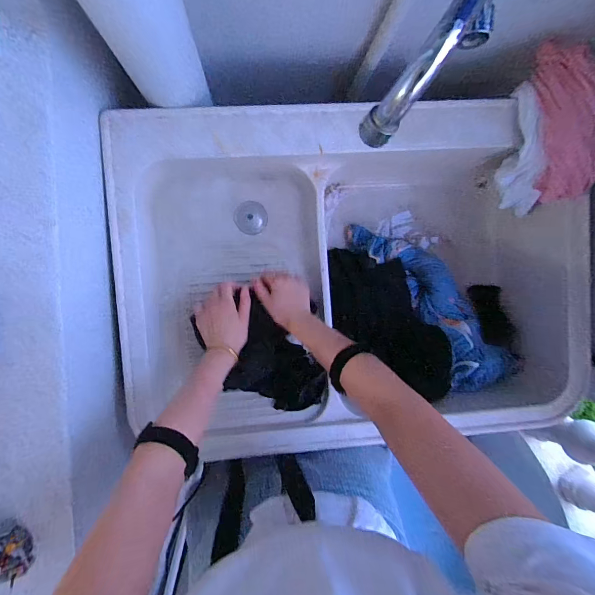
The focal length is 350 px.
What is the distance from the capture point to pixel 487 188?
761mm

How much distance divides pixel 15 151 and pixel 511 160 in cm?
76.6

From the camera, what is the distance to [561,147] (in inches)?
22.13

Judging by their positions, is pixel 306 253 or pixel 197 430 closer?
pixel 197 430

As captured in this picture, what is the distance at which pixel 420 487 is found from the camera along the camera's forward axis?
1.160ft

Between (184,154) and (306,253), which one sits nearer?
(184,154)

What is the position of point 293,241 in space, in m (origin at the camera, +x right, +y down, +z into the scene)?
(-0.009, -0.114, 0.701)

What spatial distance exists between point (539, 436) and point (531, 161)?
2.709 ft

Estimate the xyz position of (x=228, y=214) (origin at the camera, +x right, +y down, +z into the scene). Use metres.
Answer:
(-0.138, -0.167, 0.688)

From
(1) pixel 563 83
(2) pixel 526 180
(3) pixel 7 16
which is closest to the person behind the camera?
(3) pixel 7 16

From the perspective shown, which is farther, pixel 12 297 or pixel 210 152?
pixel 210 152

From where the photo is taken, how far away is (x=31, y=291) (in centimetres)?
43.6

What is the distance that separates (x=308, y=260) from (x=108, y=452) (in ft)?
1.56

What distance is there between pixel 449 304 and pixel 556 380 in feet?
0.77

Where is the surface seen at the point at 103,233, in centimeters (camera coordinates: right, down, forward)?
(-31.6, -10.5, 55.8)

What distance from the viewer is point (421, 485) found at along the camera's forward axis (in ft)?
1.16

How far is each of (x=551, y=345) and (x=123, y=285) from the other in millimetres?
808

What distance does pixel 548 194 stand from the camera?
0.62m

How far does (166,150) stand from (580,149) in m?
0.66

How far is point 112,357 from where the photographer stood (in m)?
0.58

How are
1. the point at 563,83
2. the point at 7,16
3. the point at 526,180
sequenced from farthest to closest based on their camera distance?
1. the point at 526,180
2. the point at 563,83
3. the point at 7,16

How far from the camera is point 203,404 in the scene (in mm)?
481

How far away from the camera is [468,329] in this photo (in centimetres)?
76.6
